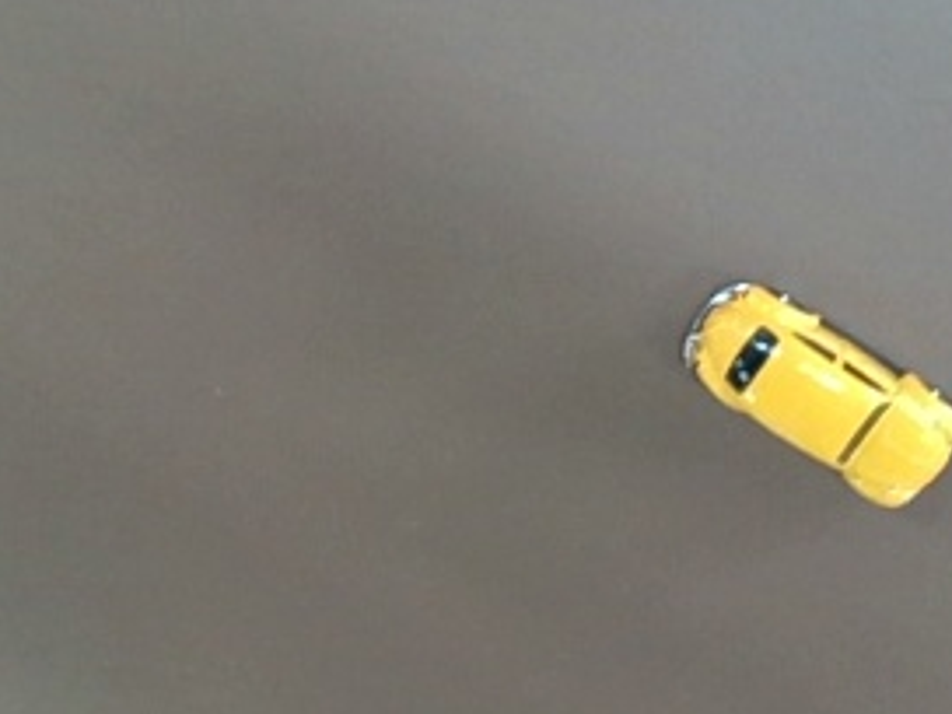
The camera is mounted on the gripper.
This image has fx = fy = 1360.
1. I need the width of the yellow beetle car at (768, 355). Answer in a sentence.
A gripper closing on the yellow beetle car at (768, 355) needs an opening of about 44 mm.
